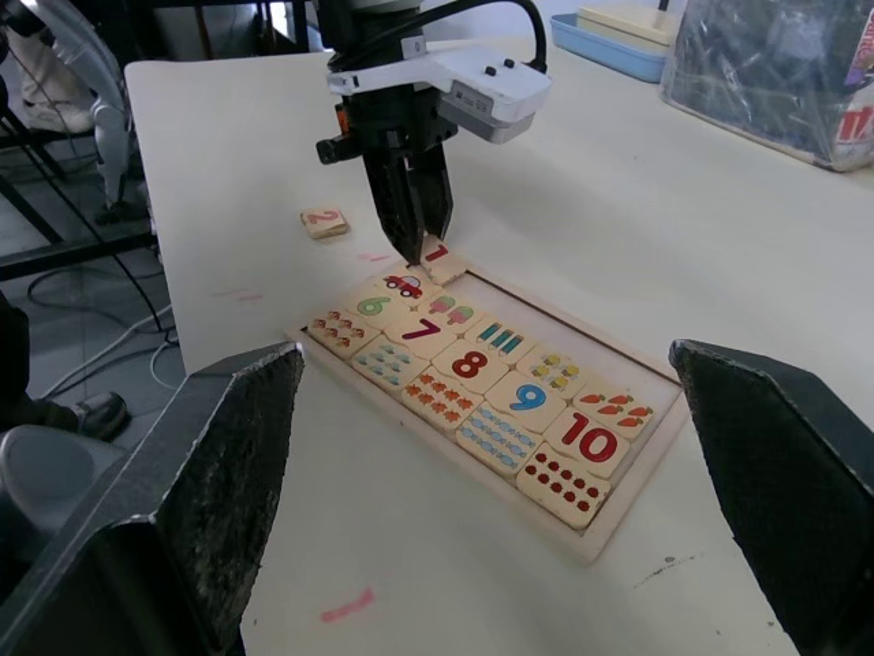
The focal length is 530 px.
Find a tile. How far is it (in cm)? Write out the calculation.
Position in the image: (553, 479)
Opposite edges: (527, 463), (598, 510)
Span in pixels = √((598 − 527)² + (510 − 463)²) = 85 px
Real span ≈ 3.6 cm
Depth = focal length × real span / span in pixels = 530 × 3.6 / 85 = 22.4 cm
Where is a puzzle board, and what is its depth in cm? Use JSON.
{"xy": [560, 417], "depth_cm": 26.1}
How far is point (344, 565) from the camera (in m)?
0.20
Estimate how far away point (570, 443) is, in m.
0.25
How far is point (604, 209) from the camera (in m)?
0.43
